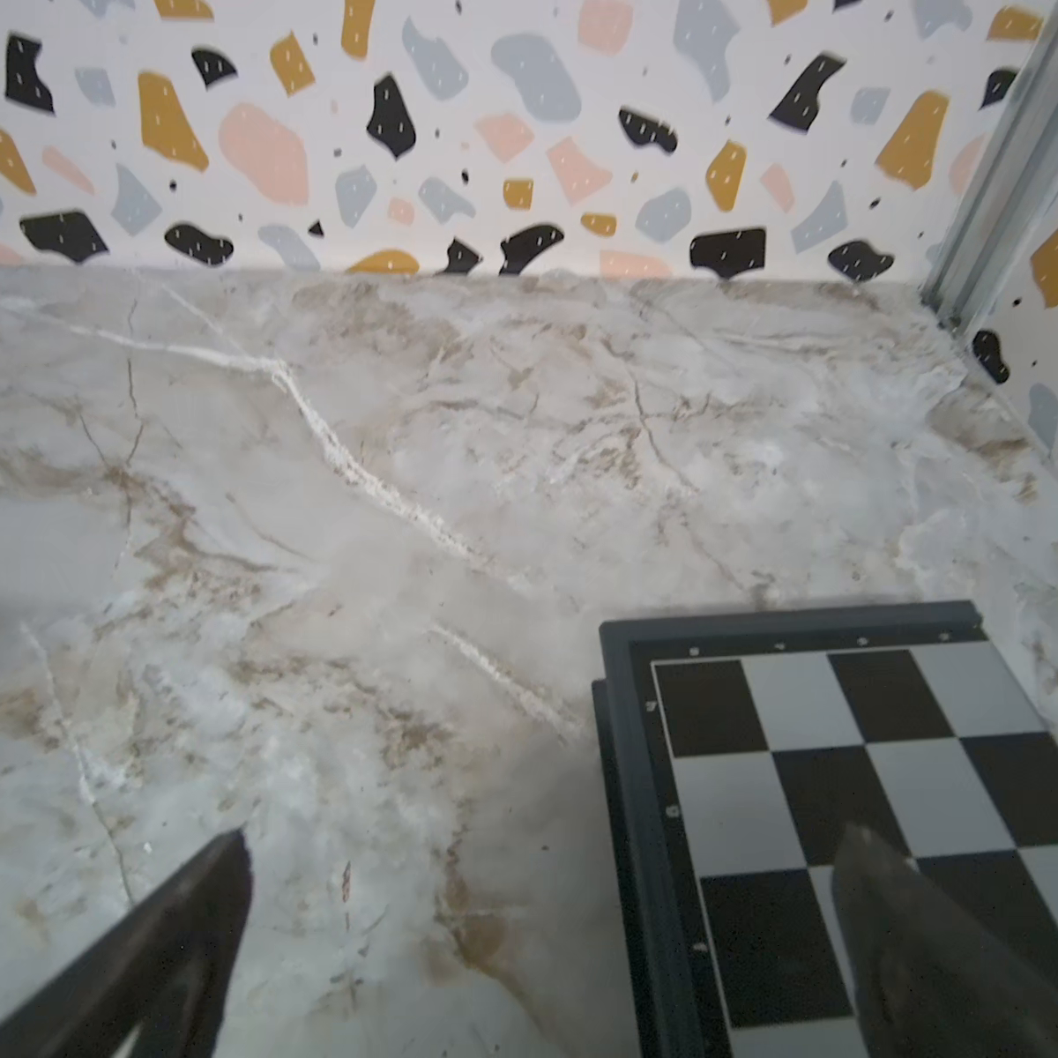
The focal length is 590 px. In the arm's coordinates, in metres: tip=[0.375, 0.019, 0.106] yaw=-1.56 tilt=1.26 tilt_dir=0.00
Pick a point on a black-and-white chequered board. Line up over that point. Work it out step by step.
Black-and-white chequered board: at (894, 778)
Going straight down, the gripper lands at: (544, 989)
Gap right in the picture ≈ 0.092 m
Gap up in the picture ≈ 0.037 m
Picture right, in the arm's axes = (cos(yaw), sin(yaw)) = (cos(-1.56), sin(-1.56)) = (0.011, -1.000)
Picture up, in the arm's axes = (-sin(yaw), cos(yaw)) = (1.000, 0.011)
Move = gap right · picture right + gap up · picture up = 0.092 · (0.011, -1.000) + 0.037 · (1.000, 0.011) = (0.038, -0.092) m
Target = tip + move = (0.375, 0.019) + (0.038, -0.092) = (0.413, -0.073) m
Length of the move = √(0.038² + (-0.092)²) = 0.100 m
Already lined up (within 0.02 m)? 0.100 ≥ 0.02, so no
